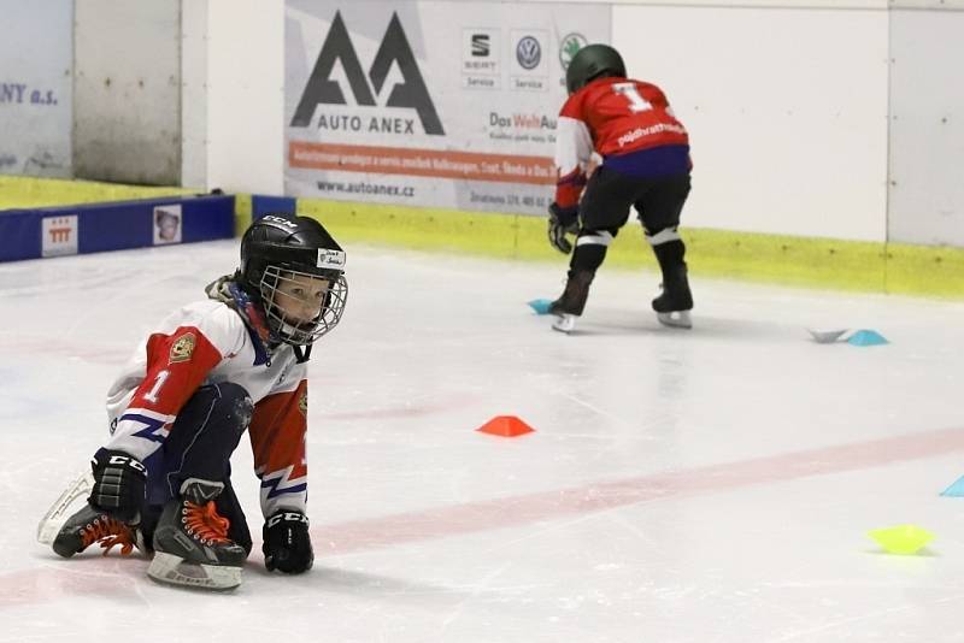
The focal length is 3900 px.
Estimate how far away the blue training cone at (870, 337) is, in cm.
1479.1
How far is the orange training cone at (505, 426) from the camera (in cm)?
1136.2
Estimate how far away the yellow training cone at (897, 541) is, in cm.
871.5
